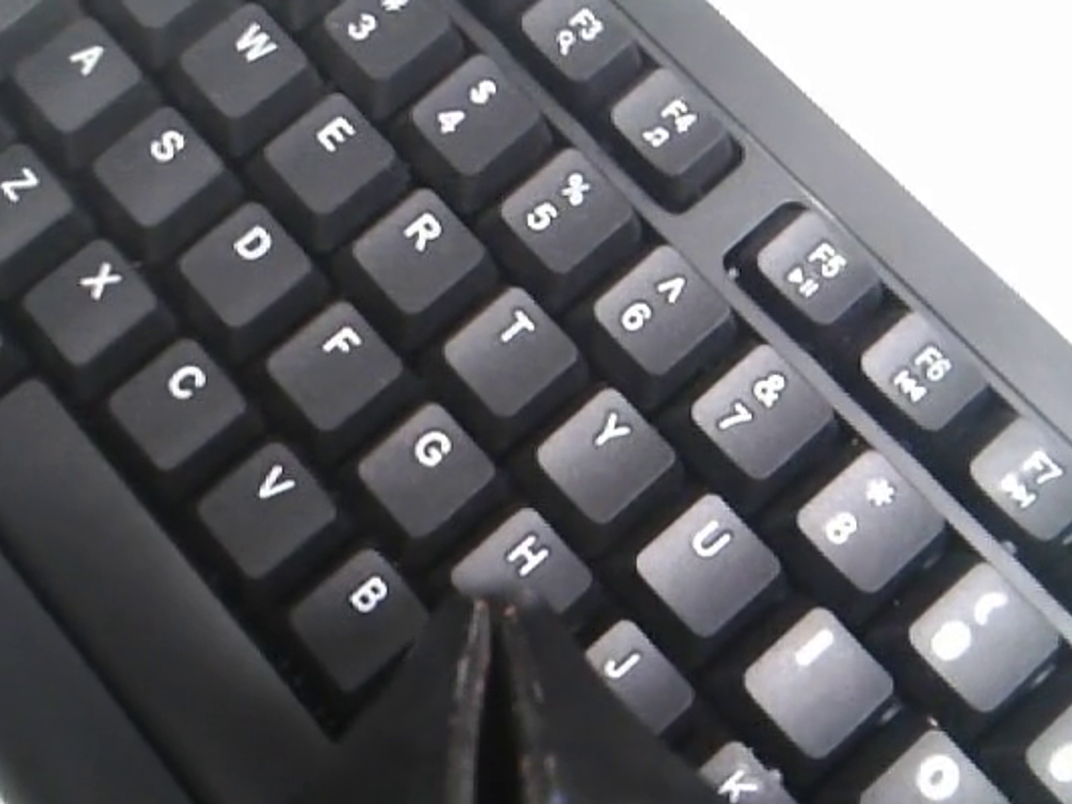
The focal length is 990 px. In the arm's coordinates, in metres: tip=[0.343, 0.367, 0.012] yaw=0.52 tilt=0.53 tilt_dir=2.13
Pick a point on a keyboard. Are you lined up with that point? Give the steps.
Keyboard: pixel (281, 323)
Spot straight below the gripper: (490, 717)
Gap right in the picture ~ -0.030 m
Gap up in the picture ~ 0.052 m
Picture right, in the arm's axes = (cos(yaw), sin(yaw)) = (cos(0.52), sin(0.52)) = (0.868, 0.497)
Picture up, in the arm's axes = (-sin(yaw), cos(yaw)) = (-0.497, 0.868)
Move = gap right * picture right + gap up * picture up = -0.030 * (0.868, 0.497) + 0.052 * (-0.497, 0.868) = (-0.052, 0.030) m
New position = tip + move = (0.343, 0.367) + (-0.052, 0.030) = (0.291, 0.397) m
Distance to move = sqrt((-0.052)**2 + 0.030**2) = 0.060 m
Lined up (within 0.02 m)? 0.060 >= 0.02, so no
